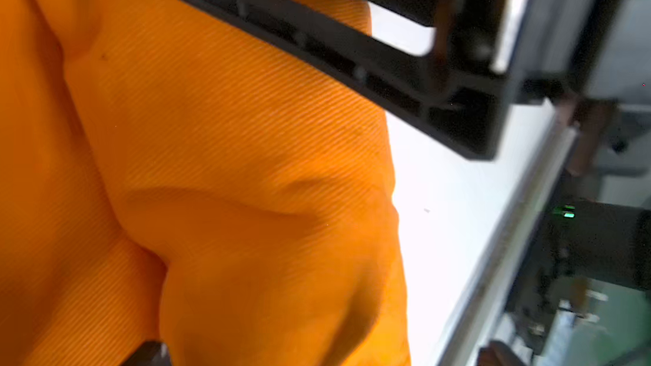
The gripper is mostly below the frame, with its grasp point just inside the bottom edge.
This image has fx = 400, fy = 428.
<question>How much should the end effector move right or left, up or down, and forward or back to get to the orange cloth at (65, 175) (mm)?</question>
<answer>82 mm to the left; 21 mm up; 42 mm forward</answer>
